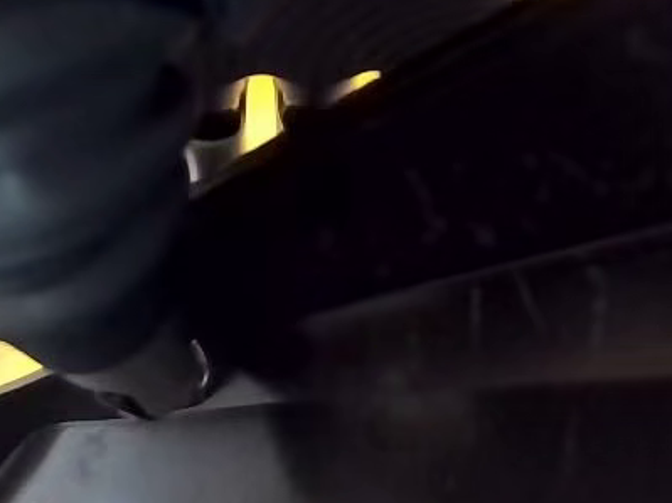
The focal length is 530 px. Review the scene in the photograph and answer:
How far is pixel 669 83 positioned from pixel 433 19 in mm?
31

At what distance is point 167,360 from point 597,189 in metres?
0.08

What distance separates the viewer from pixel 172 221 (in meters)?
0.08

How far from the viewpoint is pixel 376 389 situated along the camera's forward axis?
0.09 m

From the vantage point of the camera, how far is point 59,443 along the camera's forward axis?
0.473 feet

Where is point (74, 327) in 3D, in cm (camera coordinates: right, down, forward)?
(-4.1, 1.2, 7.8)

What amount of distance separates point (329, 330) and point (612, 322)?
0.05 meters

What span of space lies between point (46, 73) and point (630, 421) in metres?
0.07

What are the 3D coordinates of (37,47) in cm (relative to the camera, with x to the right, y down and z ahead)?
(-2.8, -1.9, 5.0)

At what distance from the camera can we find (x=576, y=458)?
63 mm

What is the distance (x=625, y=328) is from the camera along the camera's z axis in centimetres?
7.1

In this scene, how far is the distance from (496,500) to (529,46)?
0.06 meters

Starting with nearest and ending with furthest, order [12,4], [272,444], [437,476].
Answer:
[12,4]
[437,476]
[272,444]

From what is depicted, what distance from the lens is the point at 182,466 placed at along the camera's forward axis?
0.344 ft

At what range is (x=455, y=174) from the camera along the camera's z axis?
0.08 m

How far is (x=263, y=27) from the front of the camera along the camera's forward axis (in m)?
0.07

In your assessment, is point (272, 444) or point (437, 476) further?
point (272, 444)

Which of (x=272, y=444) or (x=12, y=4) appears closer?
(x=12, y=4)

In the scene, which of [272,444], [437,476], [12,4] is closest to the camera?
[12,4]

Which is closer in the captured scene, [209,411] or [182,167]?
[182,167]

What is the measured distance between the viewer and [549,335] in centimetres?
7.6

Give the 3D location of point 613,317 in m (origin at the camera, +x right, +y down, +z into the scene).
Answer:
(0.035, 0.009, 0.073)
